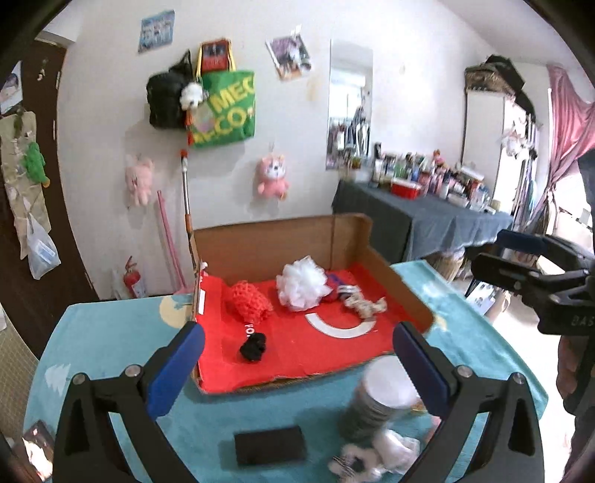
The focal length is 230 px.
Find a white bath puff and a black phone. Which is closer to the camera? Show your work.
White bath puff: pixel (302, 287), depth ≈ 38.8 cm
Black phone: pixel (272, 450), depth ≈ 15.6 cm
Comparison: 15.6 < 38.8
Closer: black phone
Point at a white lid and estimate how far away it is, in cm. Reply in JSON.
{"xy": [379, 398], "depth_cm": 15.3}
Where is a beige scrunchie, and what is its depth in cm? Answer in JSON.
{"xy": [365, 307], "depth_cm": 39.1}
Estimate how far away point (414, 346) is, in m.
0.084
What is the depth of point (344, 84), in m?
1.052
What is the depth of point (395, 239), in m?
0.910
